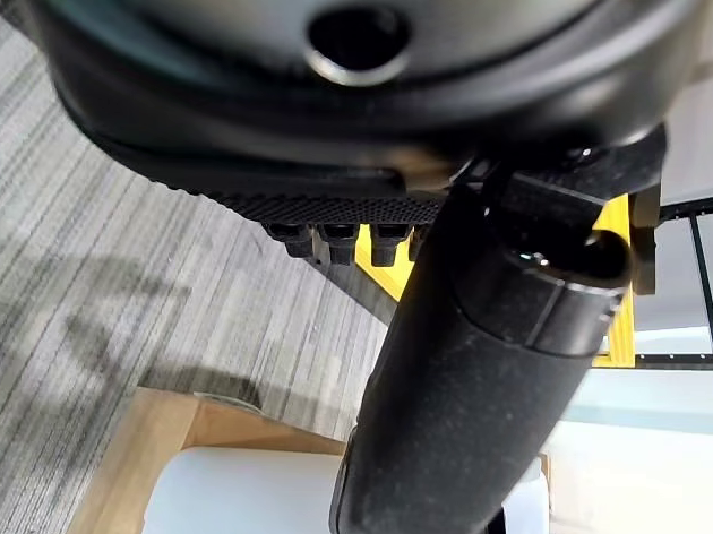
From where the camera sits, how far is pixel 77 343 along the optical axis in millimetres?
434

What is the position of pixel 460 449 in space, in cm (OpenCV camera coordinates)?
(2.2, 3.9, 7.1)

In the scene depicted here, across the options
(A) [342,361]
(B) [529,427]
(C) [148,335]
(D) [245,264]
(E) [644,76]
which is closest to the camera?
(E) [644,76]

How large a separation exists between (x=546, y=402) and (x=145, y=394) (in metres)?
0.522

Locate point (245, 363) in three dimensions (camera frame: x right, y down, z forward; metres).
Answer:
(-0.198, 0.172, 0.609)

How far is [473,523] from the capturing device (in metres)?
0.079

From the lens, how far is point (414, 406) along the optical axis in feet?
0.234

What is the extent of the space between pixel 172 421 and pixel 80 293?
8.00 inches

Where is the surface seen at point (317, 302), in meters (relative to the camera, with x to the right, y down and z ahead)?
(-0.089, 0.082, 0.781)

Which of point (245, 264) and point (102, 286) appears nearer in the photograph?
point (102, 286)

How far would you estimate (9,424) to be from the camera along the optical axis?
37.6 centimetres

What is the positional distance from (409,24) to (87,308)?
53.9cm

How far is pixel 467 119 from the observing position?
0.165 ft

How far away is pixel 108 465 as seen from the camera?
1.386 feet

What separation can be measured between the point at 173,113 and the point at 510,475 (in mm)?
94

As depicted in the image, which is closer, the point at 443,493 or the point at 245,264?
the point at 443,493

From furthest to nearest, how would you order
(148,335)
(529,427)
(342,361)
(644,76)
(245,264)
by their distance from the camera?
(342,361) → (245,264) → (148,335) → (529,427) → (644,76)

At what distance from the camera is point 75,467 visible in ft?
1.351

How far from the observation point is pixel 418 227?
0.439 feet

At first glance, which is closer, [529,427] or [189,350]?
[529,427]

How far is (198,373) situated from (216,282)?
0.149 m

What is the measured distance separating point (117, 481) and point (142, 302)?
223 mm

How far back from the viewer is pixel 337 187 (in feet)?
0.208
